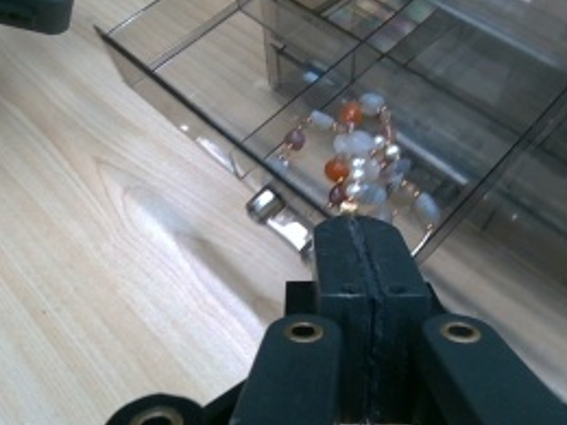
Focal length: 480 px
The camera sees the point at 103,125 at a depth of 0.291 meters.
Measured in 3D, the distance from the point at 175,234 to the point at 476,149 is 0.151 meters.
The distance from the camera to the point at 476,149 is 0.198 meters.
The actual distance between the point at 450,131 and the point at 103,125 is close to 0.201 meters.
